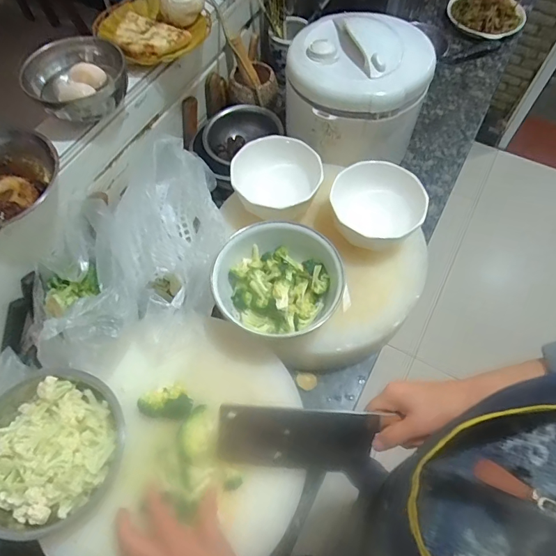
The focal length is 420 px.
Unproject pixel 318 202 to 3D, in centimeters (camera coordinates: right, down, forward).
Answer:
(7.3, -13.6, 75.5)

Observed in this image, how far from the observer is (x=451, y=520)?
26.5 centimetres

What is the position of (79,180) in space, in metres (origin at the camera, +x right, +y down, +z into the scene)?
(-0.321, -0.158, 0.679)

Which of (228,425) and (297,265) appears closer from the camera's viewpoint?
(228,425)

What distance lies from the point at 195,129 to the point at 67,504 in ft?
2.34

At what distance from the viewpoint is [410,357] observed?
1457mm

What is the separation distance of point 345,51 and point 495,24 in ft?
2.28

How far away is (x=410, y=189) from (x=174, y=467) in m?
0.56

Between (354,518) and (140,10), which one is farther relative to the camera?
(354,518)

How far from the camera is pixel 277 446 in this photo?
0.51 m

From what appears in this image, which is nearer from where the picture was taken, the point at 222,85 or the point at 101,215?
the point at 101,215

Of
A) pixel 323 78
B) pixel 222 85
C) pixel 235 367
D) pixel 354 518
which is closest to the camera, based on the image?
pixel 235 367

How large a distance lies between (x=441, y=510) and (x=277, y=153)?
600 mm

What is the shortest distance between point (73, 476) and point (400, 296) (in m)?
0.52

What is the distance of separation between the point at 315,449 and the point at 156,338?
276 millimetres

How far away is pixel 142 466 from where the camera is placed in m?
0.55

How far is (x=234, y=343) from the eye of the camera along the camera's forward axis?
63.8 cm

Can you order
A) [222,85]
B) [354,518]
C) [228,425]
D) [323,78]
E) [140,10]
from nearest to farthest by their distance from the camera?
[228,425], [323,78], [140,10], [222,85], [354,518]

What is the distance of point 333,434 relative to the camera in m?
0.51

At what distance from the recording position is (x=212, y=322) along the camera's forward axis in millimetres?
645

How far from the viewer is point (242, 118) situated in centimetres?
89.7

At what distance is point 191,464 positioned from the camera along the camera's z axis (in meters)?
0.54

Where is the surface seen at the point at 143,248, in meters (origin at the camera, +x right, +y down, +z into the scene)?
(-0.202, -0.044, 0.630)
